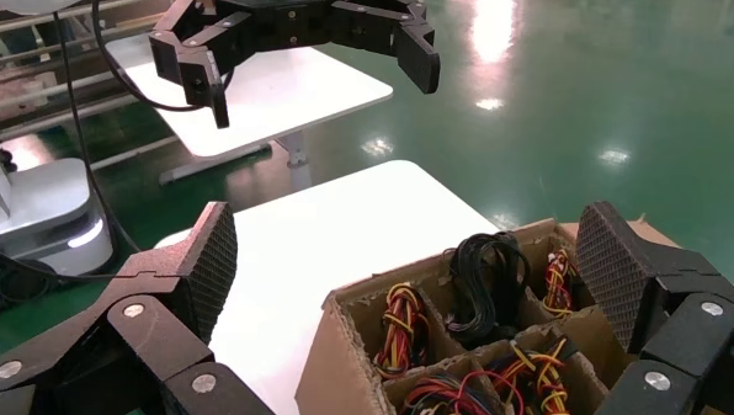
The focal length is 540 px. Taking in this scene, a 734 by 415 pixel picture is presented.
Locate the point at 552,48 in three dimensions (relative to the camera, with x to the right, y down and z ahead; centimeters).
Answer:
(116.7, -100.3, 333.8)

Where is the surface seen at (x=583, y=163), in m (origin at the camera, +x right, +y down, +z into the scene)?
(0.932, -0.193, 2.304)

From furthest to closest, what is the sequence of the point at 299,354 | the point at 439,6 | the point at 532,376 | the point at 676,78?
the point at 439,6
the point at 676,78
the point at 299,354
the point at 532,376

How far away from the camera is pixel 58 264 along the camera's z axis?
1791 millimetres

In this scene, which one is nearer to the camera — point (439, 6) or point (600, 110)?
point (600, 110)

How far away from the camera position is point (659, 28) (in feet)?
11.46

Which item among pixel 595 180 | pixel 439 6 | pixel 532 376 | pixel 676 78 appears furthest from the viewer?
pixel 439 6

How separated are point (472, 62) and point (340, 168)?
1.33m

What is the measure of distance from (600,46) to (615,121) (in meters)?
1.00

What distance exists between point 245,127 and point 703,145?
2.05 m

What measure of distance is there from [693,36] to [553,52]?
93.9 centimetres

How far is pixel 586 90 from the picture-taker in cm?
285.5

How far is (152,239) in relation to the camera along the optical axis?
206.9 cm

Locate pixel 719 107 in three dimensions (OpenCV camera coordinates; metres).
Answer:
(1.746, -0.495, 2.615)

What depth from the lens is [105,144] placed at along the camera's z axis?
2.53 m

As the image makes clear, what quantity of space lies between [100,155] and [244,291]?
1.88 metres

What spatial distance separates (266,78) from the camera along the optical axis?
1.67 metres

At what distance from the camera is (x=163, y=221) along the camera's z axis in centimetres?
216.9

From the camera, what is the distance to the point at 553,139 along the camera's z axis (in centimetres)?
248.0

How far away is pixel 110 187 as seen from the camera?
2367 millimetres

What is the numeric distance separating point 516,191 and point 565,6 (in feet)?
8.01

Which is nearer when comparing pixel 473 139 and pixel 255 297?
pixel 255 297

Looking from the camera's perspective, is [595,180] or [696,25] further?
[696,25]
